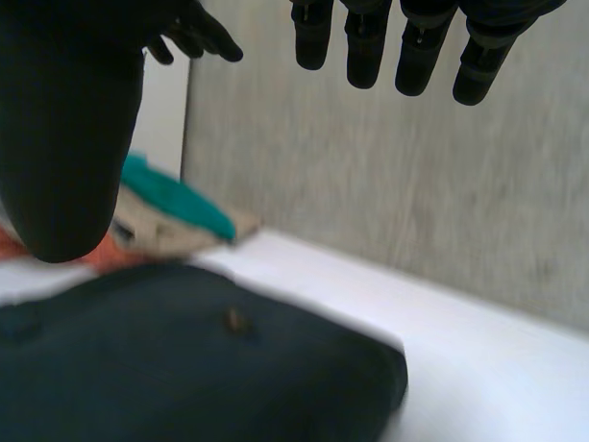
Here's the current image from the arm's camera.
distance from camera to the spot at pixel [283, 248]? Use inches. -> 27.1 in
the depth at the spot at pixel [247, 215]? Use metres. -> 0.789 m
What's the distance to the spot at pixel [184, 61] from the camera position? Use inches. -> 34.1 in
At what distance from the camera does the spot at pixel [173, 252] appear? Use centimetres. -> 52.2 cm
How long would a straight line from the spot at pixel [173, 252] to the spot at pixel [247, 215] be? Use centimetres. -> 28.1 cm
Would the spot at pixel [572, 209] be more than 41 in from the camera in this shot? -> no
